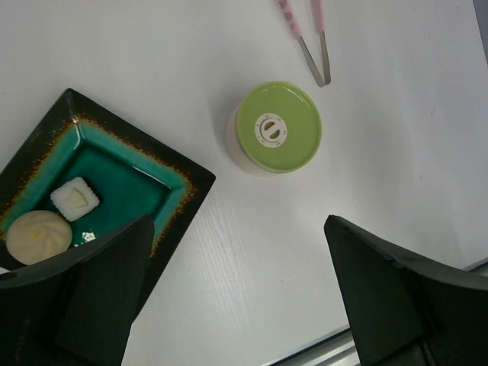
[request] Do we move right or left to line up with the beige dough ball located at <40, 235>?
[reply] left
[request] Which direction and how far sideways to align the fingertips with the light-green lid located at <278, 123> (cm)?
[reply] right: 4.2 cm
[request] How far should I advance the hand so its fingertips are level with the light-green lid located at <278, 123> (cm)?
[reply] approx. 21.5 cm
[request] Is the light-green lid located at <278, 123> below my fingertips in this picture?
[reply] no
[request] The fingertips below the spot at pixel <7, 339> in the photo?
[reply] no
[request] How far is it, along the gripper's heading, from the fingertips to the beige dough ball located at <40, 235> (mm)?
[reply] approx. 74 mm
